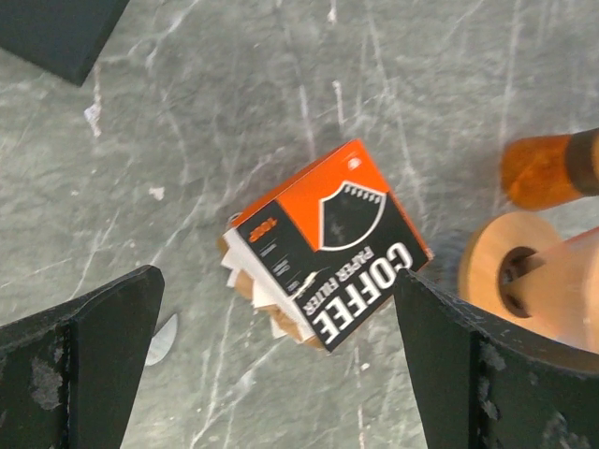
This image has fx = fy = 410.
true distance pixel column 494, row 51 to pixel column 445, row 163 (cm):
16
pixel column 494, row 51 range from camera (cm):
49
closer: pixel column 440, row 196 or pixel column 7, row 151:
pixel column 7, row 151
which farther pixel column 411, row 323 or pixel column 252, row 105:
pixel column 252, row 105
pixel column 445, row 163 distance from viewpoint (cm):
46
pixel column 412, row 229 depth (from camera) (cm):
37
distance between pixel column 412, row 229 and pixel column 440, row 196 (cm):
10
